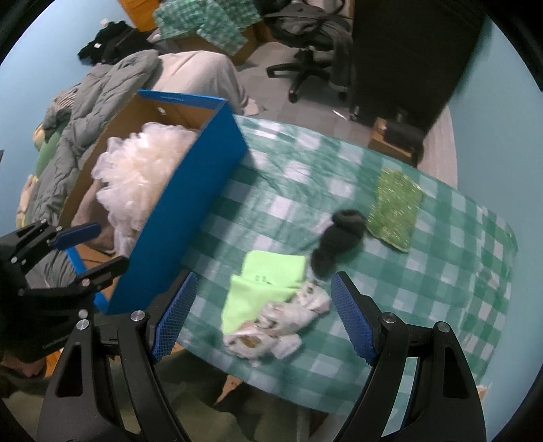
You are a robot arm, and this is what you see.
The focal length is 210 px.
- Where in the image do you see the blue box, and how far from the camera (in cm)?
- (x=190, y=211), 27.1 centimeters
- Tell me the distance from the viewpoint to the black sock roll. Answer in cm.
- 23.3 centimeters.
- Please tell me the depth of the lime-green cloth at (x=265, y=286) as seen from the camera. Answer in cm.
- 25.7 centimeters.
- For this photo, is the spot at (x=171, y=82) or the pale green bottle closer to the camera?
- Pale green bottle not found.
